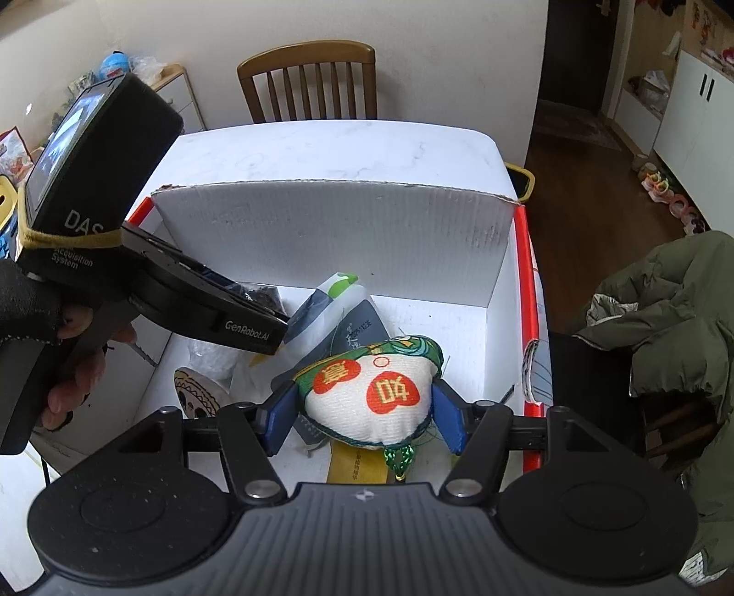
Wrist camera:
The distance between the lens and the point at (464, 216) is 20.0 cm.
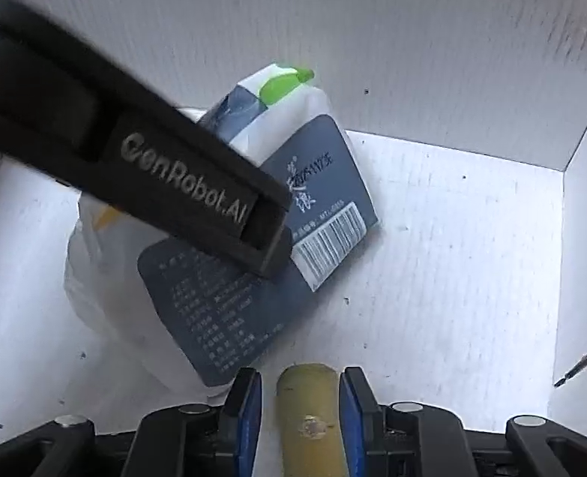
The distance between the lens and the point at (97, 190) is 7.9 cm.
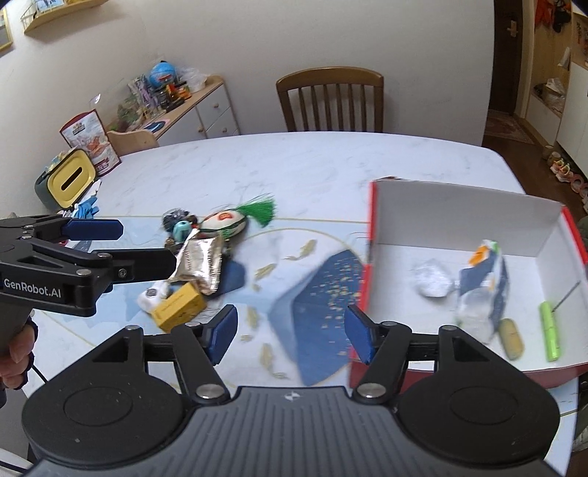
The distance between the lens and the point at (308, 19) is 86.4 cm.
